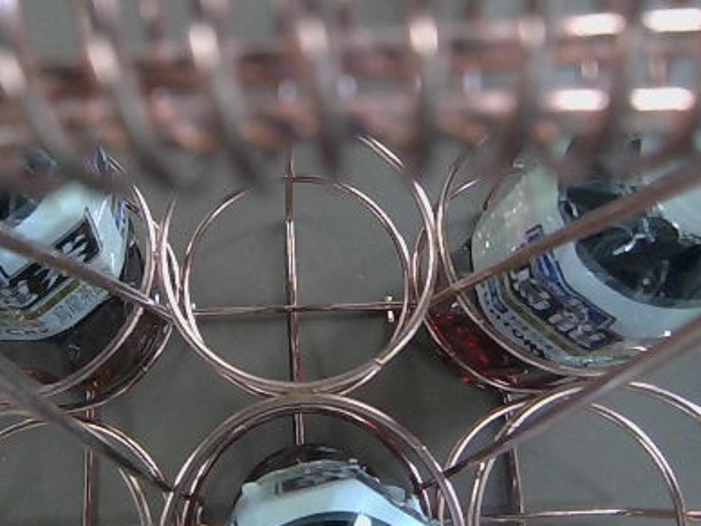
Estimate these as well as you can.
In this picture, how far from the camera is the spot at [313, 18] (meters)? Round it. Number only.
0.09
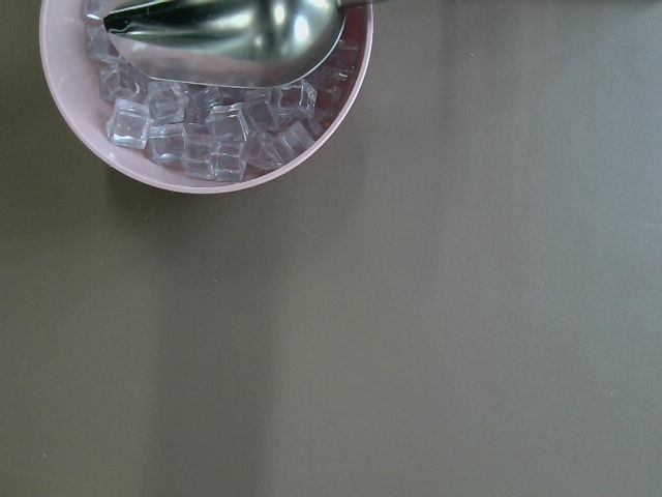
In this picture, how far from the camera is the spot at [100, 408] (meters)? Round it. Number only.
0.37
